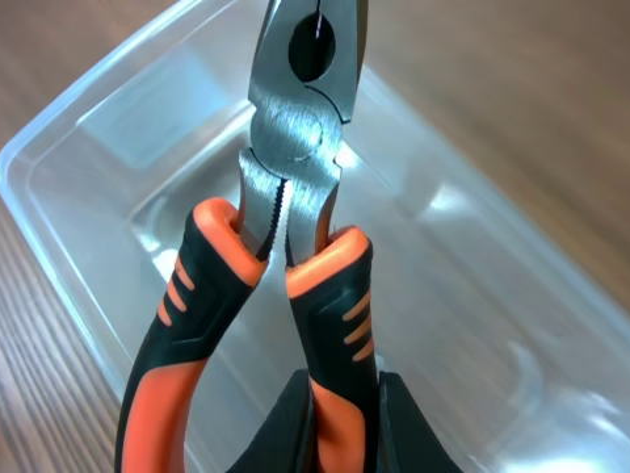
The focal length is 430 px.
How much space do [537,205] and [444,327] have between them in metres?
0.102

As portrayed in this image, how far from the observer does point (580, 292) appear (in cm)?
25.1

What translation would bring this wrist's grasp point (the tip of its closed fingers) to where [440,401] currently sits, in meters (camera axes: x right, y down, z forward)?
(0.069, 0.065, 0.158)

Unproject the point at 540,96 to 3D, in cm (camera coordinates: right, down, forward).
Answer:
(15.9, -9.9, 28.7)

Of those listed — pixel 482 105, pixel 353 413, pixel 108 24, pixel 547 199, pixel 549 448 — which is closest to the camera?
pixel 353 413

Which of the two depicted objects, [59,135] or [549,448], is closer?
[549,448]

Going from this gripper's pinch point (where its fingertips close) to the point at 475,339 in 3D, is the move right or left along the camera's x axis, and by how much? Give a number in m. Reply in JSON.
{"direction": "right", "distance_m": 0.093}

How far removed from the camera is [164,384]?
8.2 centimetres

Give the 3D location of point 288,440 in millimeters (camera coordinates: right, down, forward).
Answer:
(-4, 30, 64)

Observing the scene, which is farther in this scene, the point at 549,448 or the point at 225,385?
the point at 225,385

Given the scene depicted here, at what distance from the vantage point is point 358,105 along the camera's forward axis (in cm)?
31.3

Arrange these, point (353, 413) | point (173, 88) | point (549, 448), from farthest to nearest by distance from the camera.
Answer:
point (173, 88) > point (549, 448) > point (353, 413)

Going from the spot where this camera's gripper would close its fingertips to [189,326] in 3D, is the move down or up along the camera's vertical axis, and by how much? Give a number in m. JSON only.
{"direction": "up", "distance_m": 0.018}

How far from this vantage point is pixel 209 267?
7.7 cm

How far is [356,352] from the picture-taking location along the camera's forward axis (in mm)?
76

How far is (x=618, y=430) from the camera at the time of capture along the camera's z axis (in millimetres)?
229

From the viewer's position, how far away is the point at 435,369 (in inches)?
10.13

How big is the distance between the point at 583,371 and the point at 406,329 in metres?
0.107

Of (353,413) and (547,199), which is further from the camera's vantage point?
(547,199)

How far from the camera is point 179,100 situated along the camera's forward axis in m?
0.345

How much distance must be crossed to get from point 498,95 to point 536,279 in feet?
0.436

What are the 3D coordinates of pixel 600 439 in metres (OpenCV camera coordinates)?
(0.163, 0.116, 0.230)

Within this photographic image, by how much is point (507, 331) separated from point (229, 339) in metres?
0.179

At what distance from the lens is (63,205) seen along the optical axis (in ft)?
1.118

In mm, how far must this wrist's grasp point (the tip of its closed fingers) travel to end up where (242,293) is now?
36

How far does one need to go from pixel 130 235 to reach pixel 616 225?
13.13 inches

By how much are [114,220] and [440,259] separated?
23.9 centimetres
